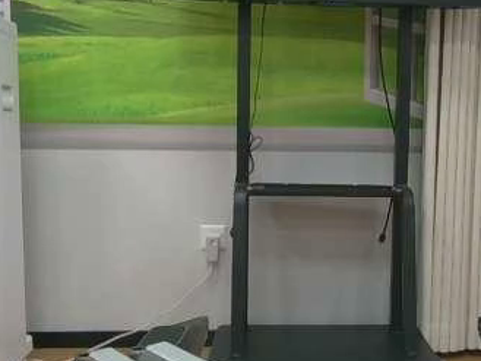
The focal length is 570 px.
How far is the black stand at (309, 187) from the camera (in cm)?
176.9
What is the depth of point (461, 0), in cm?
171.6
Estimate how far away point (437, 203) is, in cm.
190.3
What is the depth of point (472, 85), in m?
1.872
